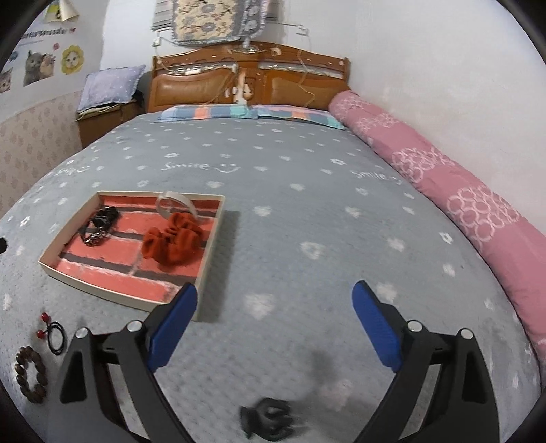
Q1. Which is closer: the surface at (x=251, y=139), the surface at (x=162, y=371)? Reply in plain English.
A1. Of the surface at (x=162, y=371) and the surface at (x=251, y=139), the one nearer the lens is the surface at (x=162, y=371).

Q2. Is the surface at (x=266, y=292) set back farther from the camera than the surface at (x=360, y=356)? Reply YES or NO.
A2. YES.

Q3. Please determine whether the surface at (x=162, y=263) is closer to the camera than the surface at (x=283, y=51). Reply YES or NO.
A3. YES.

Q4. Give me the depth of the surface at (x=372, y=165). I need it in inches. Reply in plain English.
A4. The surface at (x=372, y=165) lies at roughly 29.2 in from the camera.

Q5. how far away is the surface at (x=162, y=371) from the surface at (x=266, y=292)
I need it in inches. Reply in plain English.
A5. The real-world distance between the surface at (x=266, y=292) and the surface at (x=162, y=371) is approximately 6.7 in.

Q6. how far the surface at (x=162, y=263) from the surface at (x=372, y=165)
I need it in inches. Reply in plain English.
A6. The straight-line distance between the surface at (x=162, y=263) and the surface at (x=372, y=165) is 30.5 in.

